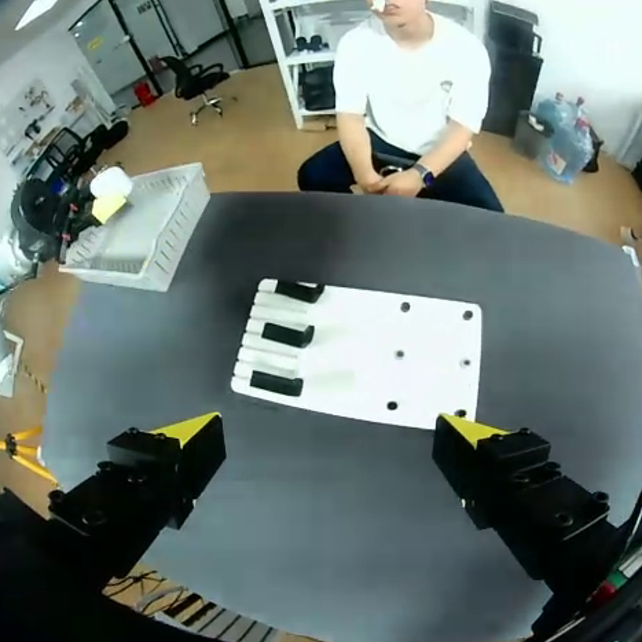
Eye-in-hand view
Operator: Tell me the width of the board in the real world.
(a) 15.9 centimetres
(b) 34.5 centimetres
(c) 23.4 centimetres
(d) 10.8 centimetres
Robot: (a) 15.9 centimetres
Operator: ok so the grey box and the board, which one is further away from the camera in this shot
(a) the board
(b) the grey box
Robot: (b) the grey box
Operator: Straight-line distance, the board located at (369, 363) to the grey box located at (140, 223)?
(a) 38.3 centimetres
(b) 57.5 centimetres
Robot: (b) 57.5 centimetres
